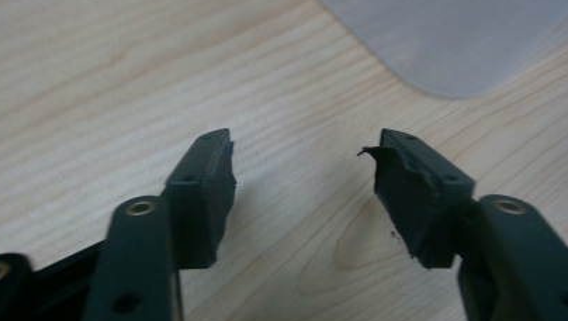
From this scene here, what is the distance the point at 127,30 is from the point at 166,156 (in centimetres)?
7.6

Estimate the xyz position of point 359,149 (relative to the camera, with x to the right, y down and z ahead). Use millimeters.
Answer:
(30, -4, 124)

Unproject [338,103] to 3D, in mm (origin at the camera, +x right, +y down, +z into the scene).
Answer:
(24, -25, 133)

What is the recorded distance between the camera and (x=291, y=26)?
5.99 inches

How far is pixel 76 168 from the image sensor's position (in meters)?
0.120

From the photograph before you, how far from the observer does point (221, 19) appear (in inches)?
6.07

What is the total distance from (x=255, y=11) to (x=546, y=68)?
0.466 ft

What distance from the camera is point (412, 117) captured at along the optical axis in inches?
5.12

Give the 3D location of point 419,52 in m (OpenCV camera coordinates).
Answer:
(0.064, -0.051, 0.144)

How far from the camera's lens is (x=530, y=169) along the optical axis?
0.120 metres

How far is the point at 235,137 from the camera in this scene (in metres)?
0.126

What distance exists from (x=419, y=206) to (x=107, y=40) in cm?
15.7

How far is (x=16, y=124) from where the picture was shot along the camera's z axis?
5.07 inches

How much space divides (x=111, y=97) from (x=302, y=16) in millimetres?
99

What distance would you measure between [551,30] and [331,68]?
114 mm

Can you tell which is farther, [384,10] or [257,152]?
[384,10]

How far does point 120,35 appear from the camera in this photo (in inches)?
5.90

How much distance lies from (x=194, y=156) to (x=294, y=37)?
0.300 feet

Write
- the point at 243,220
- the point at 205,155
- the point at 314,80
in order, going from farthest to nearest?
the point at 314,80
the point at 243,220
the point at 205,155

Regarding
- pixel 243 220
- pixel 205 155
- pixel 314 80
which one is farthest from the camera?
pixel 314 80

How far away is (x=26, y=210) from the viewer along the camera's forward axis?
0.113 meters

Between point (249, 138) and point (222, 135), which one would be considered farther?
point (249, 138)

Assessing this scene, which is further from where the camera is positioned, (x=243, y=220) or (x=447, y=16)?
(x=447, y=16)
